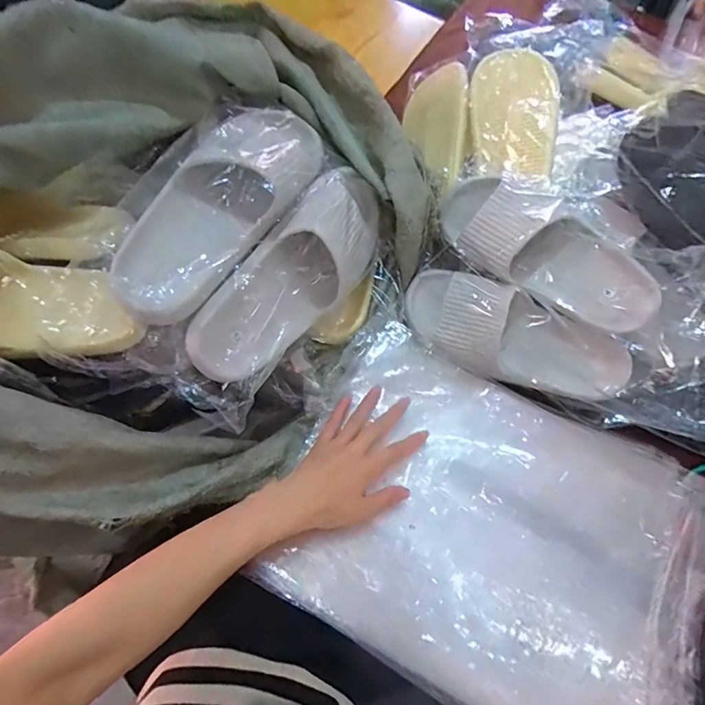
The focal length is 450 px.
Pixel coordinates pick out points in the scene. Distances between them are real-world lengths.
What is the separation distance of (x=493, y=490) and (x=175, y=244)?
41.7cm

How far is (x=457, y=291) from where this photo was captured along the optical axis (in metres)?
0.544

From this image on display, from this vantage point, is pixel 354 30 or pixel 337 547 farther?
pixel 354 30

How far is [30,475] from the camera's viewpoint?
0.416m

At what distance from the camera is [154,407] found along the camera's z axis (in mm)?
584

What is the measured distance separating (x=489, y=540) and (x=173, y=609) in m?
0.304

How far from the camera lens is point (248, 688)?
0.358m

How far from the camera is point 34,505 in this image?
1.376 ft

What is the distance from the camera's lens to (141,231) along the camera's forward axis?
43.6 cm

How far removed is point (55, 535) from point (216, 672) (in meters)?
0.258

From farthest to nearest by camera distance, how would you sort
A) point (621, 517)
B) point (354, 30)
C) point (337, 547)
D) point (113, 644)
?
point (354, 30) → point (621, 517) → point (337, 547) → point (113, 644)

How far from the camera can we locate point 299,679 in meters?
0.369

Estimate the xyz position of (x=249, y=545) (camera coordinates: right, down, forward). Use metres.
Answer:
(-0.088, 0.165, 0.388)

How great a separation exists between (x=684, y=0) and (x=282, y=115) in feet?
3.308

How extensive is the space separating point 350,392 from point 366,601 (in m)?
0.216

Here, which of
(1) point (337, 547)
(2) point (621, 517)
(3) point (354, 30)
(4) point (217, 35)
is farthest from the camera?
(3) point (354, 30)

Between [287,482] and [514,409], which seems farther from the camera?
[514,409]

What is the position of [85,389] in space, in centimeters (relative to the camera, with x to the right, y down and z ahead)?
(-28.3, 4.0, 48.1)

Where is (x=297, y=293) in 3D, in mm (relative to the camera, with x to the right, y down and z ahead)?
(-55, -58, 449)

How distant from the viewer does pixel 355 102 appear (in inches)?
22.03

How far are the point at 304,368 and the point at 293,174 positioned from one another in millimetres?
217

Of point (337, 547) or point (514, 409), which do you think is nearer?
point (337, 547)

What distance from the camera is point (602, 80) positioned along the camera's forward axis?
66.6 centimetres
